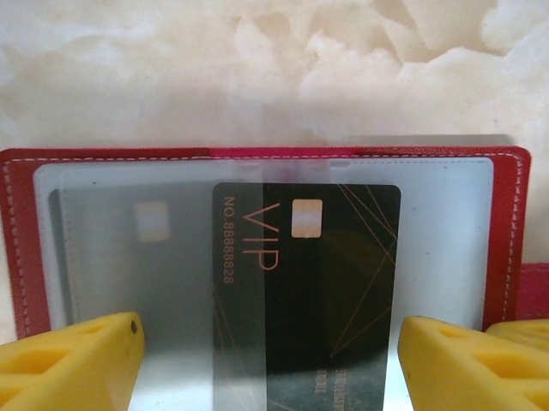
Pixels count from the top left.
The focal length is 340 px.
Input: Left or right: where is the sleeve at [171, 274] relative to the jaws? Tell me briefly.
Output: Hmm, left.
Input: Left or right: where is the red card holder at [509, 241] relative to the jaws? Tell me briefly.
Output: Hmm, right.
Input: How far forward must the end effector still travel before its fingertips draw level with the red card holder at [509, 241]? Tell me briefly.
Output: About 2.6 cm along the axis.
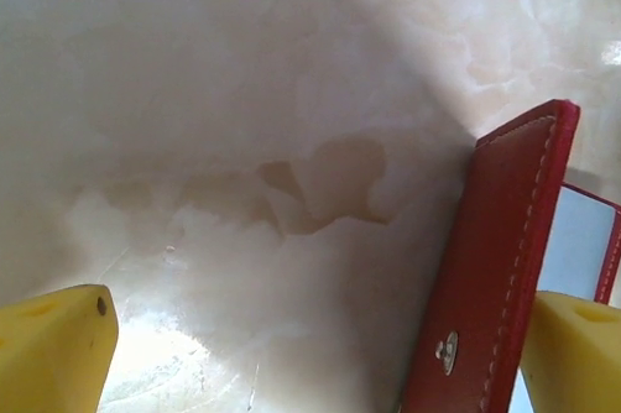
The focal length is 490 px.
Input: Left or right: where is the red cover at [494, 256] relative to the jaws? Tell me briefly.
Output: Hmm, right.
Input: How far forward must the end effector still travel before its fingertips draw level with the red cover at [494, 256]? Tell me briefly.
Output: About 1.5 cm along the axis.
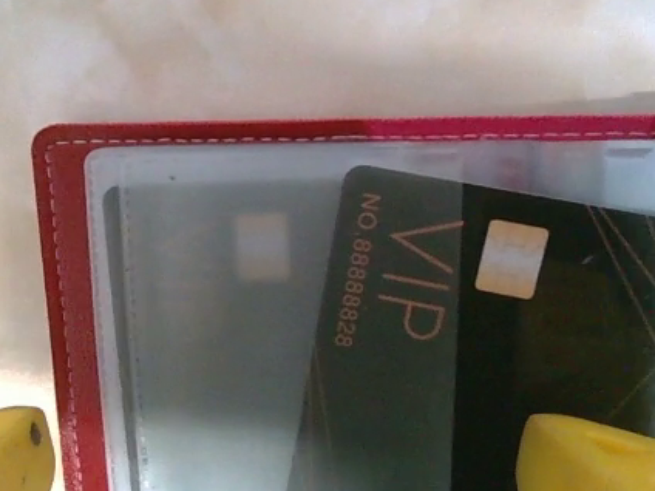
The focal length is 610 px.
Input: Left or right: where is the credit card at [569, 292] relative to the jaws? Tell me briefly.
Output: Hmm, right.
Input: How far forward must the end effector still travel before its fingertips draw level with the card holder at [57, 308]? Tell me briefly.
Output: About 2.6 cm along the axis.
